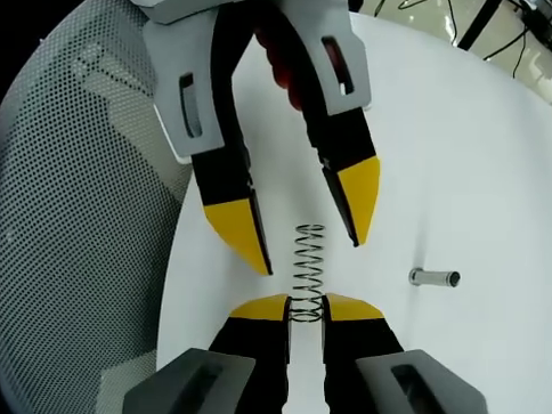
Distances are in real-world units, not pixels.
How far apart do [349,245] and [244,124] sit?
151 millimetres

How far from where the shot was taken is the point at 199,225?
209 mm

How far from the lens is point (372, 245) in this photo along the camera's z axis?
19.4cm

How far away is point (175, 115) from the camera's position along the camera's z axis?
0.285 ft

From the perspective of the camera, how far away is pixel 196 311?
0.191 meters

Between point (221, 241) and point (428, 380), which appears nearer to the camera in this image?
point (428, 380)

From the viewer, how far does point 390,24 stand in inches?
10.14

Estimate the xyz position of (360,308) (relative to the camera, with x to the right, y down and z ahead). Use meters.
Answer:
(0.034, 0.042, 0.089)

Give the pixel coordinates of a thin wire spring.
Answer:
[309, 264]

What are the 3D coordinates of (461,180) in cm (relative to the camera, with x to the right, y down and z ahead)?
(19.5, -2.5, 20.1)

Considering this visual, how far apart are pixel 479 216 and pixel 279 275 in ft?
0.710

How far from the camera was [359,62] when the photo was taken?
81 mm

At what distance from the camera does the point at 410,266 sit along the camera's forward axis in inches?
7.36

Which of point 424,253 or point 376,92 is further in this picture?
point 376,92

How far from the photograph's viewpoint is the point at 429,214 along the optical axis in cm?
19.6

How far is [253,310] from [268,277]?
104 millimetres

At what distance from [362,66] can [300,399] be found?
0.807 feet

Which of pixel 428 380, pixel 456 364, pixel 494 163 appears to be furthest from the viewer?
pixel 494 163
